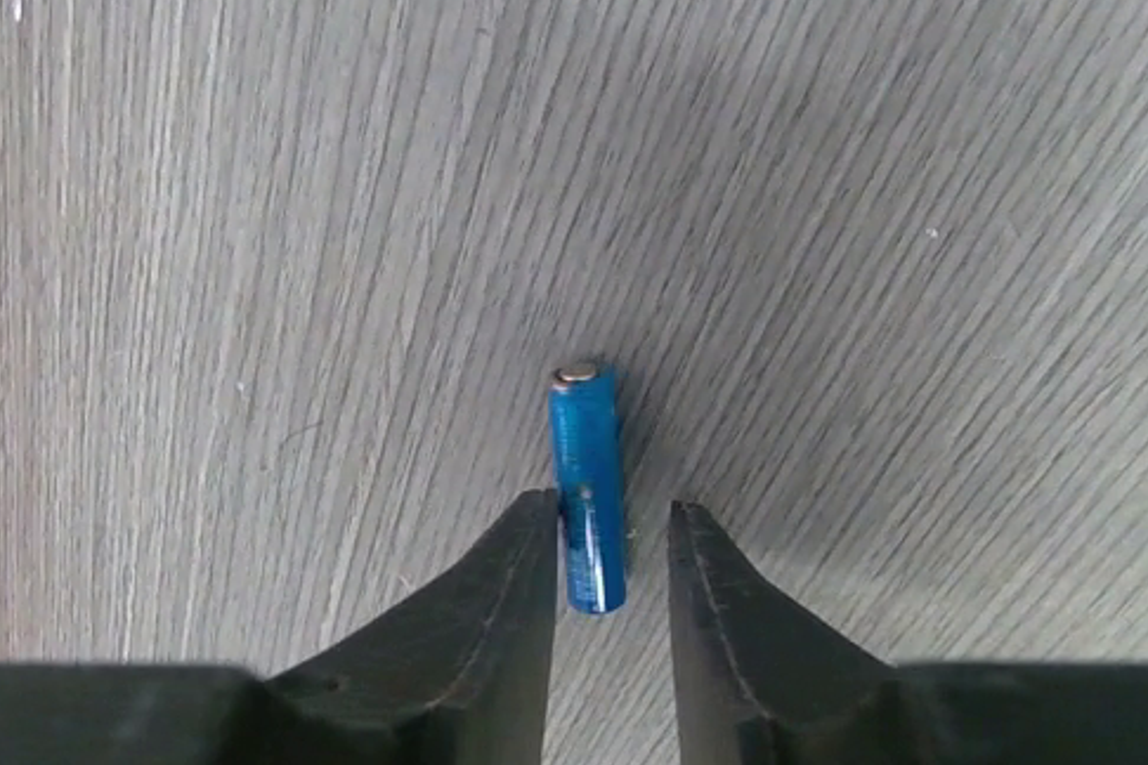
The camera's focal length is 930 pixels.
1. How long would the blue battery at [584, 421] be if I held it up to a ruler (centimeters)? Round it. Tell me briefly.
About 4 cm, I think.
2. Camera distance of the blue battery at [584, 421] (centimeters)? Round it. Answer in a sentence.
It's roughly 14 cm from the lens.
